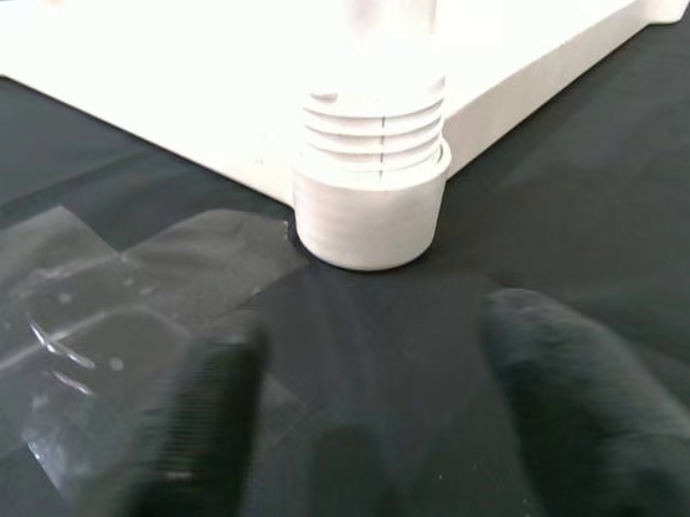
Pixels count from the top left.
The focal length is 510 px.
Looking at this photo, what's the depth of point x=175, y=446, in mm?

63mm, roughly.

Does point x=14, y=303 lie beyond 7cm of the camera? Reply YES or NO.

YES.

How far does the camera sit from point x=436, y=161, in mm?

148mm from the camera.

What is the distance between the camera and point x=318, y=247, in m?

0.165m from the camera.

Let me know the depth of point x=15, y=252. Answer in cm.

Maybe 17.6cm.

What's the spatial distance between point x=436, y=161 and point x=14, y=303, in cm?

Approximately 13.8cm.

